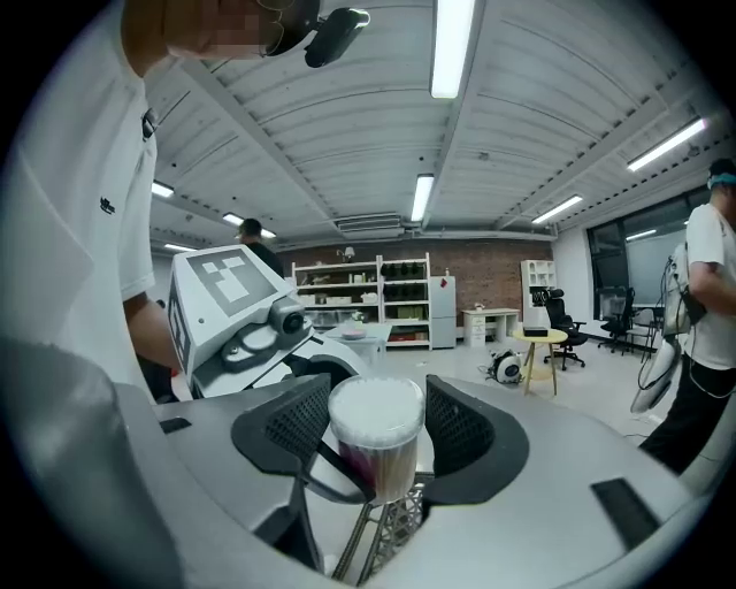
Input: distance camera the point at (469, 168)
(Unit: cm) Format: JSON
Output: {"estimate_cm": 194.0}
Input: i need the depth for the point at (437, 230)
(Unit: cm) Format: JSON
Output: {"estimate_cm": 371.6}
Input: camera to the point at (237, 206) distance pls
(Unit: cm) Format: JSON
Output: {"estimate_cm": 250.6}
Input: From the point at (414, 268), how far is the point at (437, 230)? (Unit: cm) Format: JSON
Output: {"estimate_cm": 114.6}
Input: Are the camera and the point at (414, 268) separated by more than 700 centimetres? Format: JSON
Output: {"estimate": false}
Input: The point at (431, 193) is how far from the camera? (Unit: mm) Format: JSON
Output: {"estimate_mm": 2390}
